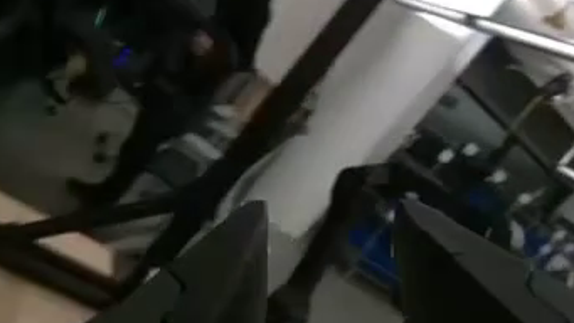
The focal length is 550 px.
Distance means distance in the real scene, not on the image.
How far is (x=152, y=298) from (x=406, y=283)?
4.9 cm

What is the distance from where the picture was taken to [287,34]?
4.203 metres

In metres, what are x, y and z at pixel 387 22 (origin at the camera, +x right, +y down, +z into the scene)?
(0.634, -0.876, 3.396)

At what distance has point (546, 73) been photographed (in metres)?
3.741

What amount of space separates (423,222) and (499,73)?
4034mm

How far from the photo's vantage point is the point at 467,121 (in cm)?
383.4

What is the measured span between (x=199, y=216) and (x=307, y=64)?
0.248 metres

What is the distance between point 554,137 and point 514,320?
4340mm

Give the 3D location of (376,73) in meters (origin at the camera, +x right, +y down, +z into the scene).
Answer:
(0.565, -0.564, 3.449)

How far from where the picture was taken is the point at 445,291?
0.081m

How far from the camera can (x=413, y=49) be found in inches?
134.96

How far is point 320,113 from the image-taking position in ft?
11.398

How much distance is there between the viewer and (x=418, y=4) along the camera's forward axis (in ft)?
10.714

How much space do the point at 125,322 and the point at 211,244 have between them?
24 mm

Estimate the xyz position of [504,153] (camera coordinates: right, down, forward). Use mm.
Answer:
(1558, -57, 3915)

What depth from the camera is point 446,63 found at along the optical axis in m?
3.451

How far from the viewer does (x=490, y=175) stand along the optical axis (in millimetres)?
3928
